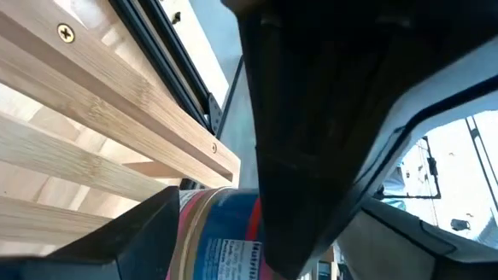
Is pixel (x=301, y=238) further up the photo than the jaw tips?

No.

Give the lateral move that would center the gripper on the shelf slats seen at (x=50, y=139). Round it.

About 3 in left.

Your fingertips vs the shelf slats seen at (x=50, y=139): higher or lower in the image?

In the image, the fingertips appear lower than the shelf slats seen at (x=50, y=139).

